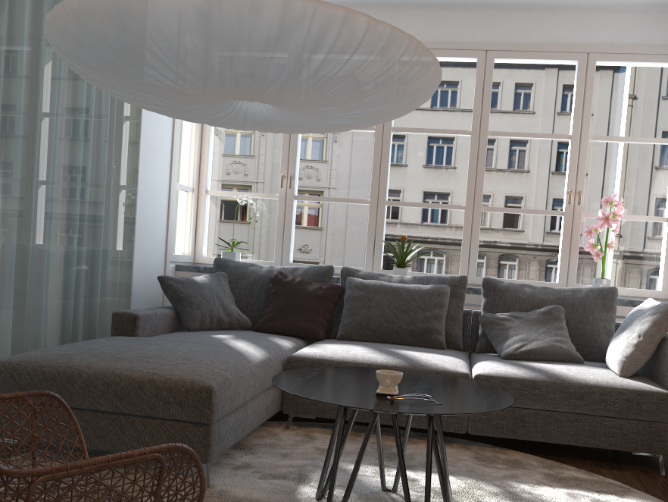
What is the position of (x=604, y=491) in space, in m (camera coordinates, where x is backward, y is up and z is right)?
(-2.74, -1.02, 1.15)

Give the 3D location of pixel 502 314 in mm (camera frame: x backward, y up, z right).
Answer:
(-3965, -378, 1009)

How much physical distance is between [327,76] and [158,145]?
2.55 m

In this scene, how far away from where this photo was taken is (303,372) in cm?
250

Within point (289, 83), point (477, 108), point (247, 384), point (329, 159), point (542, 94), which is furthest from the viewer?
point (329, 159)

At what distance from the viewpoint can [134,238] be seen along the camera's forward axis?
4.24 metres

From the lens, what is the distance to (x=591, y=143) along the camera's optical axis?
54602mm

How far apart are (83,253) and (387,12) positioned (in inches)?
109

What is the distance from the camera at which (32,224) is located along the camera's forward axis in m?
3.25

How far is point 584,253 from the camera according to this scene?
54158 millimetres

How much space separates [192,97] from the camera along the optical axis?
97.7 inches

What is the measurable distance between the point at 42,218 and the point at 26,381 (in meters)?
0.99

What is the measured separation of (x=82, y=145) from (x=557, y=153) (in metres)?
56.3

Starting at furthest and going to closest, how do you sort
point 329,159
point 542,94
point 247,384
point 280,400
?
point 329,159 → point 542,94 → point 280,400 → point 247,384

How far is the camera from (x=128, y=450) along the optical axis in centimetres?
255

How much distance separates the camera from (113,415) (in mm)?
2572

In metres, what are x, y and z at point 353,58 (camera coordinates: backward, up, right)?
(-2.16, 0.60, 0.06)

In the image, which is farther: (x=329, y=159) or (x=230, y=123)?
(x=329, y=159)

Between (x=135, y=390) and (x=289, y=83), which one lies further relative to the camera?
(x=135, y=390)

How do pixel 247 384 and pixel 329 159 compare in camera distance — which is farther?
pixel 329 159

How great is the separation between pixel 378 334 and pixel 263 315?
2.40 feet

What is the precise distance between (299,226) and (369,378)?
6083 centimetres

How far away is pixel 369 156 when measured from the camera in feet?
201
